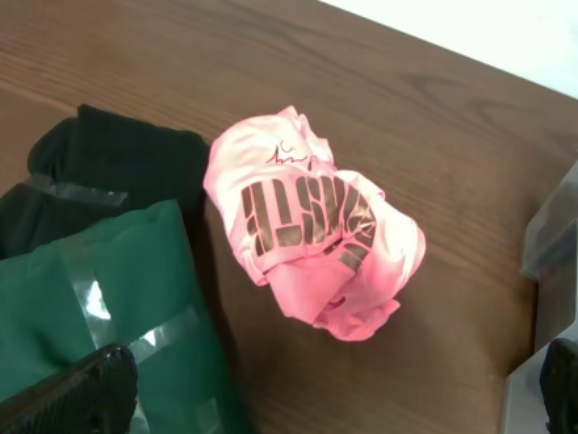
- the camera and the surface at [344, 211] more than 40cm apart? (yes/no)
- No.
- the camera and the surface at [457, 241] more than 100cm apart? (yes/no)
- No.
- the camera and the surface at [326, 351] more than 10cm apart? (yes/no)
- Yes.
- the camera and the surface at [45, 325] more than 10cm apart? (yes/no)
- Yes.
